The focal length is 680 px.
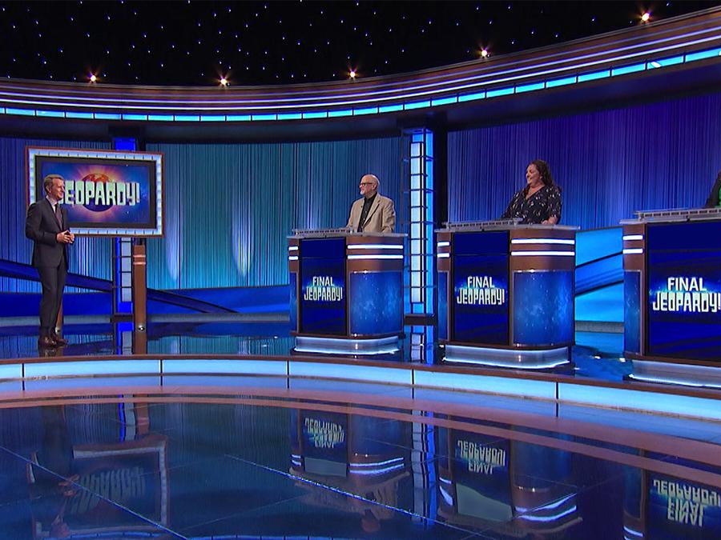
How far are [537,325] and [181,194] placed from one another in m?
6.34

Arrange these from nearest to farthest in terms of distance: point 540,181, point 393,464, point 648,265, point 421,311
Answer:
point 393,464 → point 648,265 → point 540,181 → point 421,311

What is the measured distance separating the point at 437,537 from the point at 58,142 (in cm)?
870

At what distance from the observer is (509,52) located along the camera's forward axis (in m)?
7.36

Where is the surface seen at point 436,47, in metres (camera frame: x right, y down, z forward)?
(0.84, -2.46, 7.56)

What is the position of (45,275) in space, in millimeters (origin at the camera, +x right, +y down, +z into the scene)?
(-2612, 46, 5683)

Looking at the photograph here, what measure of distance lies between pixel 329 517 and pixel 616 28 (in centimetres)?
605

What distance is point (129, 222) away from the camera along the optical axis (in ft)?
21.5

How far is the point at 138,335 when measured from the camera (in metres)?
6.68

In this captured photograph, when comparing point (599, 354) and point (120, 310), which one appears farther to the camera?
point (120, 310)

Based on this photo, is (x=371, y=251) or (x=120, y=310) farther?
(x=120, y=310)

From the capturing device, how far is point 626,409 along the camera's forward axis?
368 centimetres

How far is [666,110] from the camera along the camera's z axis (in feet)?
22.6

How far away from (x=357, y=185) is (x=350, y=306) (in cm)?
420

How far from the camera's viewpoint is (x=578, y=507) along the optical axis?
2227 mm

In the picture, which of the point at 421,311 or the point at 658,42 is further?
the point at 421,311

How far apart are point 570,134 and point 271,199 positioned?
4060mm

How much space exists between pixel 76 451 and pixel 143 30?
18.5 ft

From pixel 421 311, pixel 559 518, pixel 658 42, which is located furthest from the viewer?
pixel 421 311

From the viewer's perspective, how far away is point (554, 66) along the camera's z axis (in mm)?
6982

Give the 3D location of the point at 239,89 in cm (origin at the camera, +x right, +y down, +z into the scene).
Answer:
(-152, -226, 855)

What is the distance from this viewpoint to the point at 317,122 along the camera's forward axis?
830 cm

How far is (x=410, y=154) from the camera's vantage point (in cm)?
850
